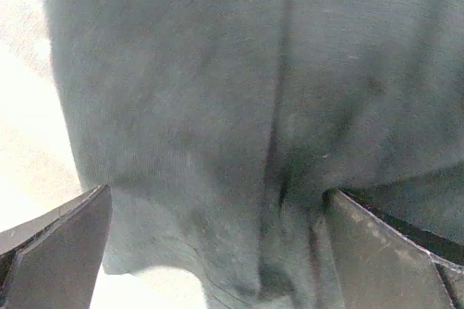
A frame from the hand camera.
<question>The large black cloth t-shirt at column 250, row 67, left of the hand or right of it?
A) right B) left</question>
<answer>A</answer>
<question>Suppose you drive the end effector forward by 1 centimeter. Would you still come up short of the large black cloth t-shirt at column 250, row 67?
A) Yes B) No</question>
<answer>A</answer>
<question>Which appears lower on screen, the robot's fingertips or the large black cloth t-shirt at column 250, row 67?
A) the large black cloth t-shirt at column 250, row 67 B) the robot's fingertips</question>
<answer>B</answer>
